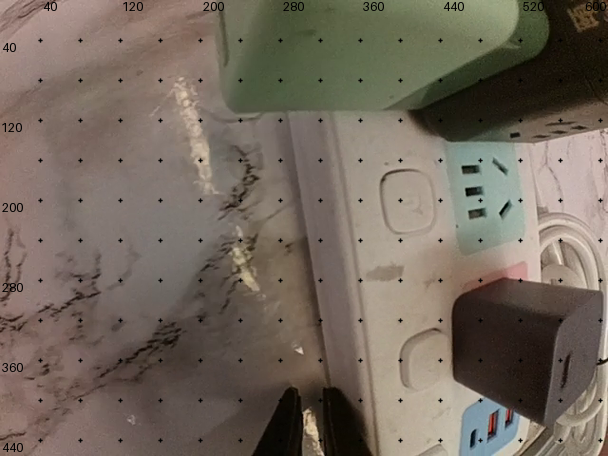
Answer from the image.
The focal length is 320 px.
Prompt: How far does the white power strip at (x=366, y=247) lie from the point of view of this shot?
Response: 7.2 cm

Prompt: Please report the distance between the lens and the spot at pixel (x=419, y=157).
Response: 7.6 cm

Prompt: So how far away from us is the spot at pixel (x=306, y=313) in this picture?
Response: 9.8 cm

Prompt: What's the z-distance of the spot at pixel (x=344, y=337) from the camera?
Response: 7.9 cm

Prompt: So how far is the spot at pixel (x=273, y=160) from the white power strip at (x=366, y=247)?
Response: 4.1 cm

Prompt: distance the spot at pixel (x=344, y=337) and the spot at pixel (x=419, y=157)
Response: 5.0 cm

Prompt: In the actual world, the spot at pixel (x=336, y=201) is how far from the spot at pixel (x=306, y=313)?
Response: 4.1 cm

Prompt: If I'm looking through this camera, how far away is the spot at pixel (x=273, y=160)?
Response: 9.4 cm

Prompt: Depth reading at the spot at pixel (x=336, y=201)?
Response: 7.2 cm

